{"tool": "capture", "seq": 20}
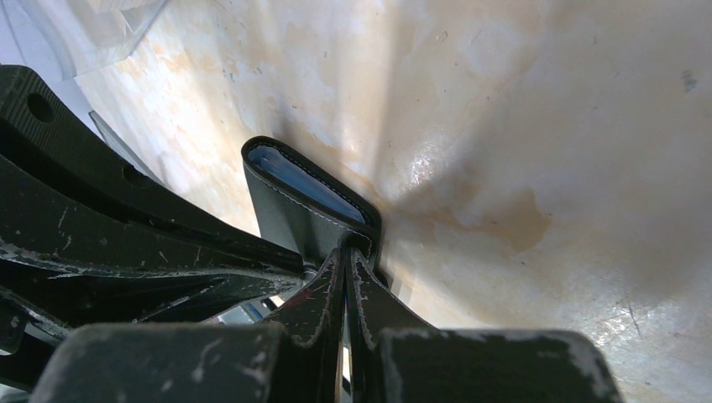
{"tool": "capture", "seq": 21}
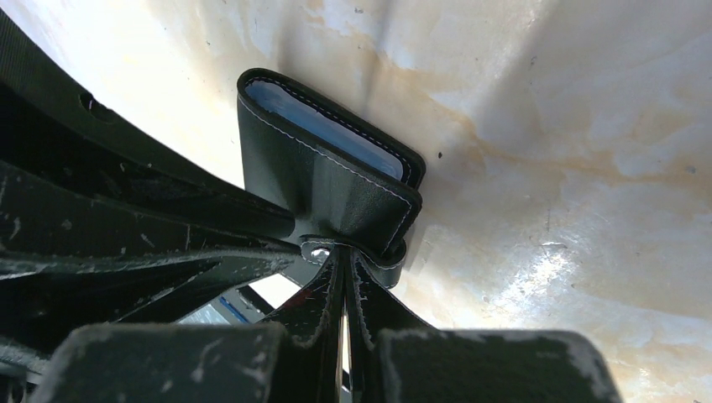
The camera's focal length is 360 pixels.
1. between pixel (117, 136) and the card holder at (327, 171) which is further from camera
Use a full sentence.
Between the card holder at (327, 171) and pixel (117, 136), the one that lies farther from the camera is the card holder at (327, 171).
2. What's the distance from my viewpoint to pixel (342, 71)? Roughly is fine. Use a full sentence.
Pixel (342, 71) is at a depth of 0.12 m.
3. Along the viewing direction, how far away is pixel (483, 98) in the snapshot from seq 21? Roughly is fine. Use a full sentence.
Seen from the camera, pixel (483, 98) in the snapshot from seq 21 lies at a depth of 0.09 m.
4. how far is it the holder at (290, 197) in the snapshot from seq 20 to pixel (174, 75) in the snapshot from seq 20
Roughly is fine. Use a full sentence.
The 3D distance between the holder at (290, 197) in the snapshot from seq 20 and pixel (174, 75) in the snapshot from seq 20 comes to 0.14 m.
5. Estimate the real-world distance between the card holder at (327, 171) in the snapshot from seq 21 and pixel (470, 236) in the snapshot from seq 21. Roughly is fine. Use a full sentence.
The estimated distance from pixel (470, 236) in the snapshot from seq 21 to the card holder at (327, 171) in the snapshot from seq 21 is 0.05 m.
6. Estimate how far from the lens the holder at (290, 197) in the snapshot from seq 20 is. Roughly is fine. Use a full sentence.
The holder at (290, 197) in the snapshot from seq 20 sits 0.15 m from the camera.
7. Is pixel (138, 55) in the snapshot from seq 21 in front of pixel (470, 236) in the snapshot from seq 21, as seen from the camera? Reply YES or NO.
NO
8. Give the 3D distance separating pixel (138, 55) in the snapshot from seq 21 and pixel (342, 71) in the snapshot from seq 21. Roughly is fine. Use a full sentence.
In the real scene, pixel (138, 55) in the snapshot from seq 21 and pixel (342, 71) in the snapshot from seq 21 are separated by 0.15 m, point to point.
